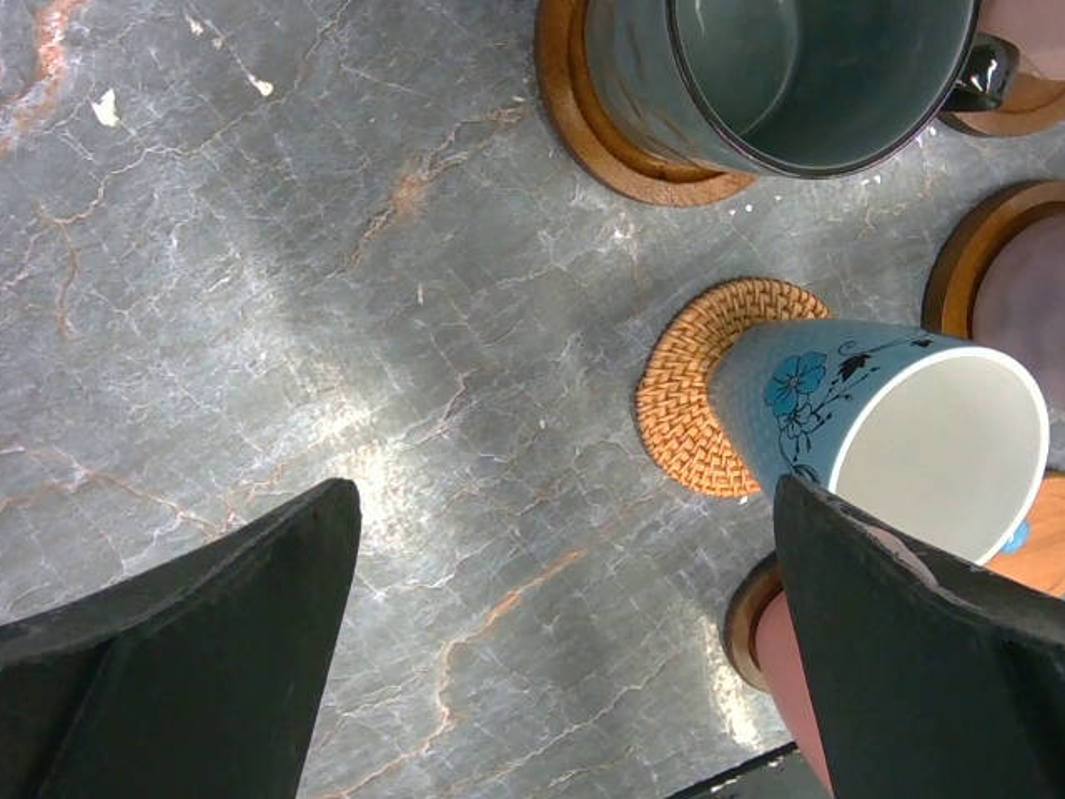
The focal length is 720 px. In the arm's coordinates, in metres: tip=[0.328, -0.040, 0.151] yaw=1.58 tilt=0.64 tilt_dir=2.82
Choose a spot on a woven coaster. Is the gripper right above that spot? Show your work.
Woven coaster: at (696, 401)
Where the gripper would land: (479, 351)
Offset right in the image ≈ 0.092 m
Offset up in the image ≈ -0.027 m
Image right, in the arm's axes = (cos(yaw), sin(yaw)) = (cos(1.58), sin(1.58)) = (-0.009, 1.000)
Image up, in the arm's axes = (-sin(yaw), cos(yaw)) = (-1.000, -0.009)
Move = offset right × image right + offset up × image up = 0.092 × (-0.009, 1.000) + (-0.027) × (-1.000, -0.009) = (0.026, 0.092) m
New position = tip + move = (0.328, -0.040) + (0.026, 0.092) = (0.354, 0.052) m
Length of the move = √(0.026² + 0.092²) = 0.096 m
Lined up (within 0.02 m)? 0.096 ≥ 0.02, so no
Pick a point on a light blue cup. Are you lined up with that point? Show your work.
Light blue cup: at (887, 433)
Where the gripper would land: (479, 351)
Offset right in the image ≈ 0.134 m
Offset up in the image ≈ -0.022 m
Image right, in the arm's axes = (cos(yaw), sin(yaw)) = (cos(1.58), sin(1.58)) = (-0.009, 1.000)
Image up, in the arm's axes = (-sin(yaw), cos(yaw)) = (-1.000, -0.009)
Move = offset right × image right + offset up × image up = 0.134 × (-0.009, 1.000) + (-0.022) × (-1.000, -0.009) = (0.021, 0.134) m
New position = tip + move = (0.328, -0.040) + (0.021, 0.134) = (0.349, 0.094) m
Length of the move = √(0.021² + 0.134²) = 0.136 m
Lined up (within 0.02 m)? 0.136 ≥ 0.02, so no
